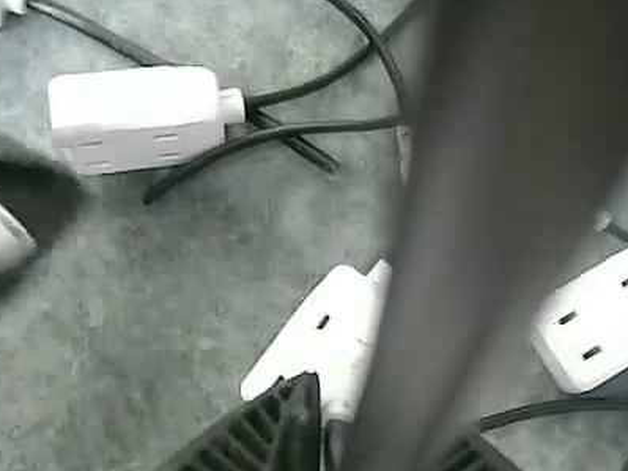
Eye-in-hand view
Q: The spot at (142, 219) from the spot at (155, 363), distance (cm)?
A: ~4.6 centimeters
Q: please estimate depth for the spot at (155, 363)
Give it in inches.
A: ~9.0 inches
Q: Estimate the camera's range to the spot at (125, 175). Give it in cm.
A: ~24.3 centimeters
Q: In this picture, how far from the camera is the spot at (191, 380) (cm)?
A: ~22.6 centimeters
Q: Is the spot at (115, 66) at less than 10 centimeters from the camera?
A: no
